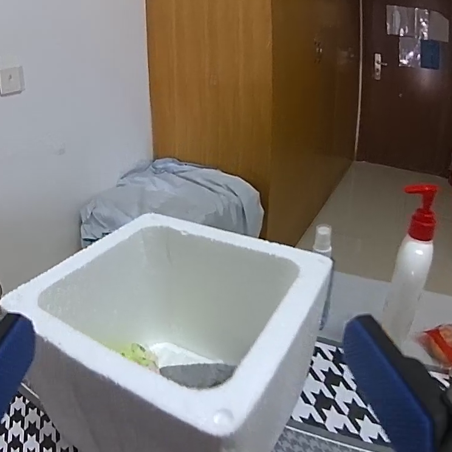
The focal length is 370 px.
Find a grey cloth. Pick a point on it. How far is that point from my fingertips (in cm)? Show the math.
Where the fingertips would meet: at (191, 312), depth ~ 12.9 cm
Grey cloth: at (175, 189), depth ~ 149.1 cm
Ahead = object depth - fingertip depth = 149.1 - 12.9 = 136.2 cm
Right of the fingertips ~ -5.1 cm
Down from the fingertips ~ -11.7 cm
Distance = sqrt(ahead**2 + right**2 + down**2) = sqrt(136.2**2 + (-5.1)**2 + (-11.7)**2) = 136.8 cm
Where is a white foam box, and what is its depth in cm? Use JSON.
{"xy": [233, 299], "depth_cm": 31.9}
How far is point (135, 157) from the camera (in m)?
1.688
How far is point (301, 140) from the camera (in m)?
1.813
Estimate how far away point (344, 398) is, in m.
0.320
